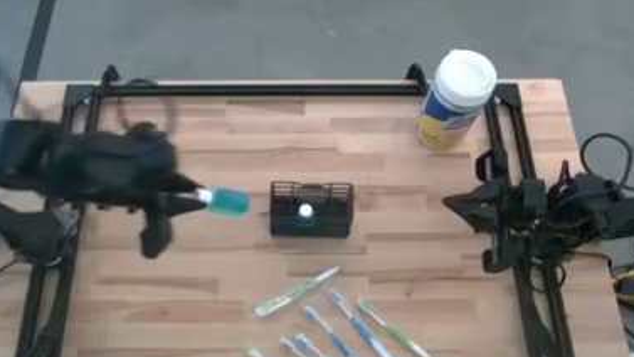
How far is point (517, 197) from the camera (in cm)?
79.3
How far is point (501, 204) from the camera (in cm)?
80.5
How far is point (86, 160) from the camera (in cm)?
55.4
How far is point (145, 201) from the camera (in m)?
0.672
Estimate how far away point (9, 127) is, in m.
0.588
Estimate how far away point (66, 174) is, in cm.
57.4
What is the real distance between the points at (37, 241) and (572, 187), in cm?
84.0
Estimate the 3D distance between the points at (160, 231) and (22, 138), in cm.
18.3
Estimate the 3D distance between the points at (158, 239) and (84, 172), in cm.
12.7
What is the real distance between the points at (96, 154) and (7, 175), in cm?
10.8
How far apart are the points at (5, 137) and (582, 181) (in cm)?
74.4
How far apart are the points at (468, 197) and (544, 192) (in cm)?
10.3
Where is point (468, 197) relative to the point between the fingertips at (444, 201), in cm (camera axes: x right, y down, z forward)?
3.5, -0.5, -0.2
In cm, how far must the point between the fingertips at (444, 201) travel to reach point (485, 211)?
5.9
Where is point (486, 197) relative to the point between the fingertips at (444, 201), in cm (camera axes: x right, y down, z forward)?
6.2, -0.5, -0.4
